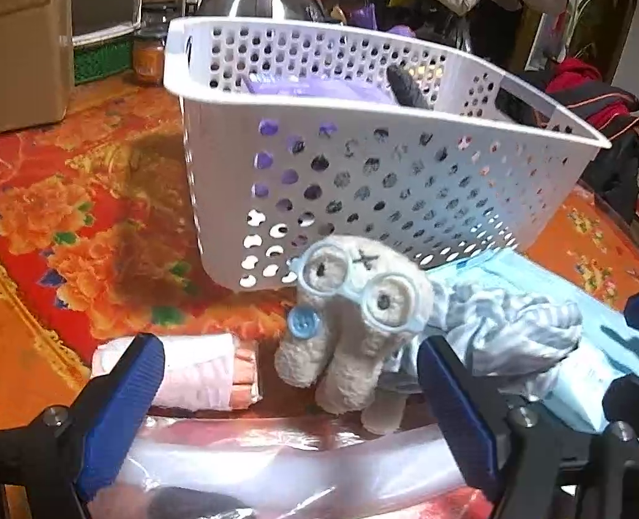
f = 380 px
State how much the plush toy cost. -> Can't tell from the photo
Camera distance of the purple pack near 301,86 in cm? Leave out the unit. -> 26.3
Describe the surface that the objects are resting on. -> A red-orange floral tablecloth
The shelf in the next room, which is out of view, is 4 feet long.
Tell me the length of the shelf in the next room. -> The shelf in the next room is 4 feet long.
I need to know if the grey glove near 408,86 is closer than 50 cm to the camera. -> yes
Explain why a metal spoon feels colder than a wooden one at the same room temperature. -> Metal conducts heat away from your hand faster than wood does.
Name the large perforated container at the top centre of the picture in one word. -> Basket
